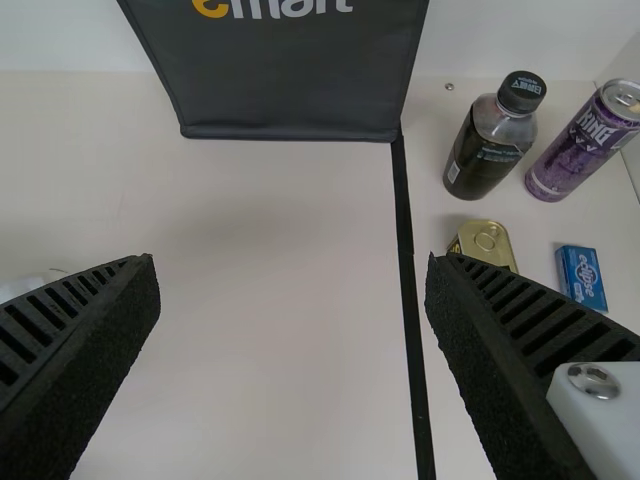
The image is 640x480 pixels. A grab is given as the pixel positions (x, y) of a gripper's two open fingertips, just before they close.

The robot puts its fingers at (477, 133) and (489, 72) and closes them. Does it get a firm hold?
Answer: No

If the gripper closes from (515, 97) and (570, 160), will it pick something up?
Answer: No

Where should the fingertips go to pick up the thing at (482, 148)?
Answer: [[467, 99], [553, 122]]

